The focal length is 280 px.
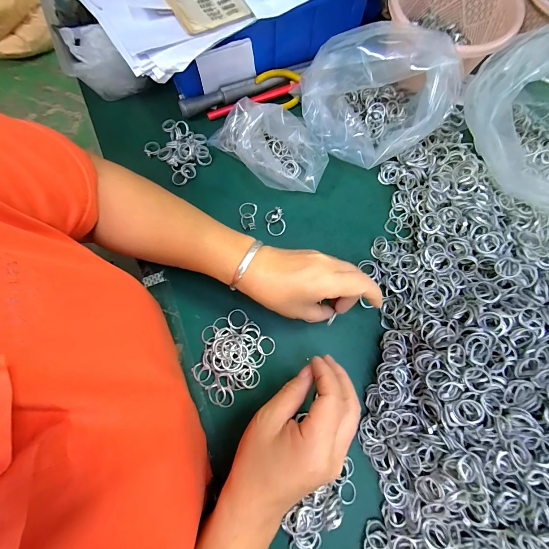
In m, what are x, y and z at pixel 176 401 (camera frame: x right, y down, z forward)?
(-0.083, 0.108, 0.241)

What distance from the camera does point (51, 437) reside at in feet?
0.50

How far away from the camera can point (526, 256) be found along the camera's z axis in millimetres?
280

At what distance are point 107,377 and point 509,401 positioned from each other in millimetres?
331

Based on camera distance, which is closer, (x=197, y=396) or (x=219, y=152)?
(x=197, y=396)

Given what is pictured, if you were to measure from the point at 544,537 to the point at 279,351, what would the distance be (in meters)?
0.26

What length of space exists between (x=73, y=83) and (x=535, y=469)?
2.09 metres

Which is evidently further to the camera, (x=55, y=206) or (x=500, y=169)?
(x=500, y=169)

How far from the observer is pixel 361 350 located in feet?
1.05

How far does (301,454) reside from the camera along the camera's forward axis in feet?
0.62

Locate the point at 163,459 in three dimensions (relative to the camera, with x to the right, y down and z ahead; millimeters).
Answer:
(-78, 130, 199)

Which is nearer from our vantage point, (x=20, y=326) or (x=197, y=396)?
(x=20, y=326)

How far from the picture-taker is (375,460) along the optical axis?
288mm

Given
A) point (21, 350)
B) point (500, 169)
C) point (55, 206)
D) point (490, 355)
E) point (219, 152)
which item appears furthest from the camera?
point (219, 152)

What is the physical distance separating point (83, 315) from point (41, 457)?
0.08 meters

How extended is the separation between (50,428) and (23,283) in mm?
81

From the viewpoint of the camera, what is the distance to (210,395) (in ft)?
1.00

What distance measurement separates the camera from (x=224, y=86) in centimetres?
38.1

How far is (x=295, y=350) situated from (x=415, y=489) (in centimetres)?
17.0

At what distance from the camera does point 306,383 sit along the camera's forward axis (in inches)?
9.26

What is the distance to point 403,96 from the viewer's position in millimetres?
383

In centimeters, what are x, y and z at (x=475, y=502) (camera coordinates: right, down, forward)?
(18.1, 20.5, 25.5)

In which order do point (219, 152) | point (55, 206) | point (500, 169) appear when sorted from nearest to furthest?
1. point (55, 206)
2. point (500, 169)
3. point (219, 152)
